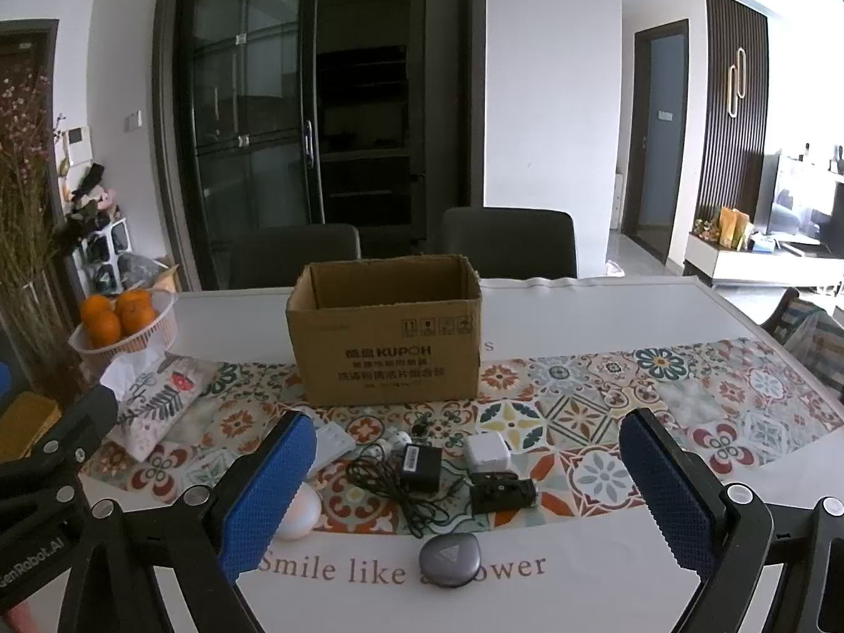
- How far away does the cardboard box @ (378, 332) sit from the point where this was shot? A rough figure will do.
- 43 centimeters
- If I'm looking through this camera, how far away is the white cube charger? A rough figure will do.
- 39 centimeters
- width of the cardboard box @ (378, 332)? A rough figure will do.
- 22 centimeters
